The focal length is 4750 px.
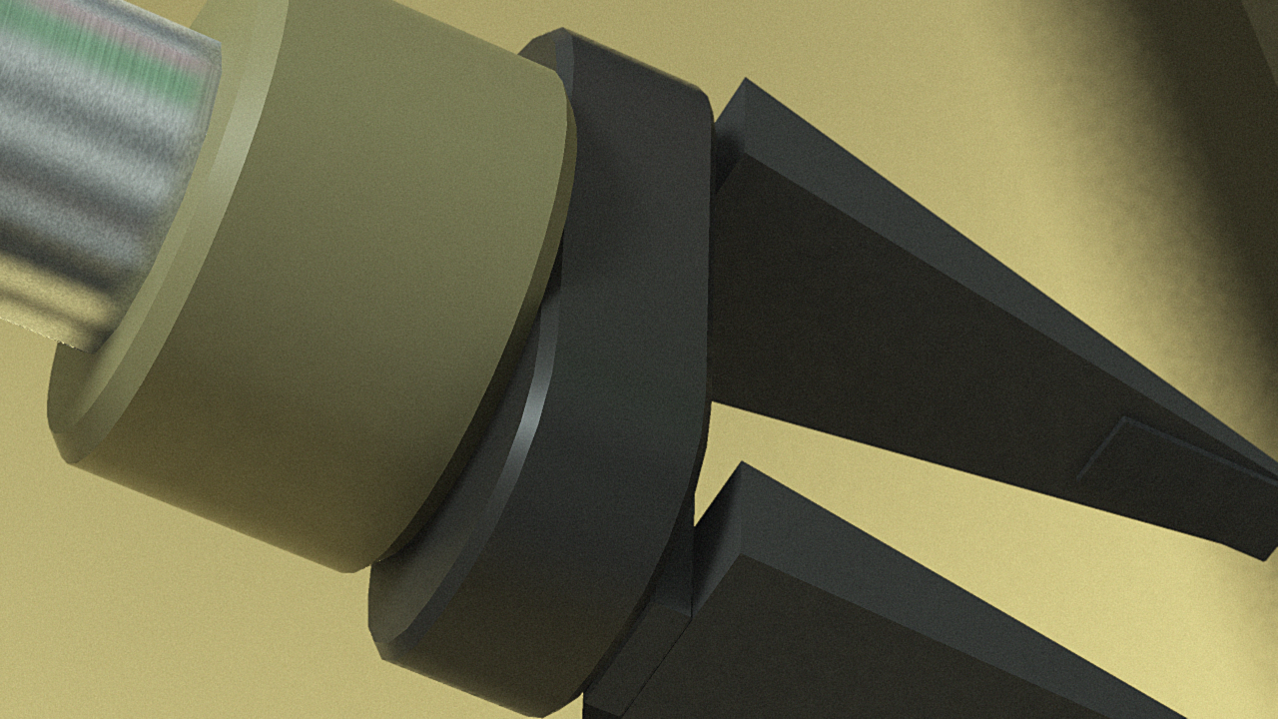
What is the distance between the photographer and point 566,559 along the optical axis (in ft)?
1.934

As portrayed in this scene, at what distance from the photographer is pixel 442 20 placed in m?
0.894

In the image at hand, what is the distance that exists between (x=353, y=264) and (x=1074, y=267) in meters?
0.287

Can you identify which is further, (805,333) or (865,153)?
(865,153)

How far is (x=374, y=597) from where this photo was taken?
620 millimetres

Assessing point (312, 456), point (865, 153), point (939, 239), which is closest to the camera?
point (312, 456)

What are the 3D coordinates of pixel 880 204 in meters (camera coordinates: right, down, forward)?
(0.034, -0.022, 0.668)

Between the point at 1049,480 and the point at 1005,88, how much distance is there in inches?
8.05

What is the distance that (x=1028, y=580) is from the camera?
0.809 meters

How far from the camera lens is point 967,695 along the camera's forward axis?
2.005ft

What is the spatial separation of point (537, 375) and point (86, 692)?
22.6 centimetres

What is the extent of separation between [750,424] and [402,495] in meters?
0.233

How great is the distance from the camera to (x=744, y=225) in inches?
26.05

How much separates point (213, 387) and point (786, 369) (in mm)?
113

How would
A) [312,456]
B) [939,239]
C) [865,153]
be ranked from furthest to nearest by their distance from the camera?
[865,153] → [939,239] → [312,456]

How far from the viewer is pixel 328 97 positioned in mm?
594

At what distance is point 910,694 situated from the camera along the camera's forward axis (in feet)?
2.001

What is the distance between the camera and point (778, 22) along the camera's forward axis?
2.931 ft

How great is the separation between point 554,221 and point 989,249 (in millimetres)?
265

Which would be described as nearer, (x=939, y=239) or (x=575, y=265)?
(x=575, y=265)

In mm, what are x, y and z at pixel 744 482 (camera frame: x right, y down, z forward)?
(13, 16, 600)

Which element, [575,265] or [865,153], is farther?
[865,153]

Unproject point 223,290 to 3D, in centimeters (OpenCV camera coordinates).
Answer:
(-5.1, -0.9, 58.7)
